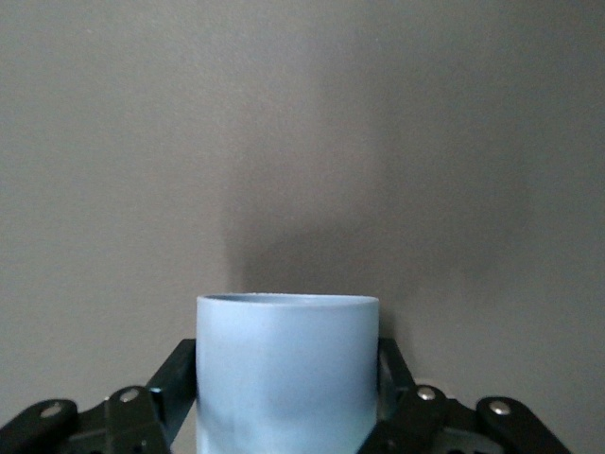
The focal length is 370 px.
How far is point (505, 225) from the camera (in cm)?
18.2
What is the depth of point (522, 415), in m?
0.097
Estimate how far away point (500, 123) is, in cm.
18.5
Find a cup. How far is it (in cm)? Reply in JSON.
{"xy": [286, 363], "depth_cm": 11.2}
